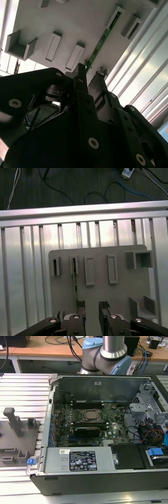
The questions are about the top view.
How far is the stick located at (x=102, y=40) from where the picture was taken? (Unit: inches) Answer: 9.8 in
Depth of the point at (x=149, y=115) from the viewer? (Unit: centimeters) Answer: 36.4 cm
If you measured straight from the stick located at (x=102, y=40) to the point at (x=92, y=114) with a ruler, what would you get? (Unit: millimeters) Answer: 195 mm
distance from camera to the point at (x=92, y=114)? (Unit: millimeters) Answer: 83 mm
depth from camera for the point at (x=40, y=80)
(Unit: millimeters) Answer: 96 mm
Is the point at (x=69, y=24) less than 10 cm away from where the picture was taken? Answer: Nope
